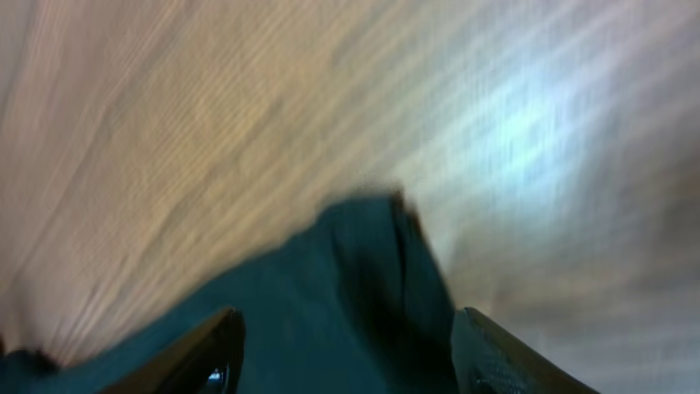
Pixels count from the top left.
Operator: What is the depth gap between the gripper fingertips and the garment at (341, 299), along the approach direction only in cm?
Robot: 5.1 centimetres.
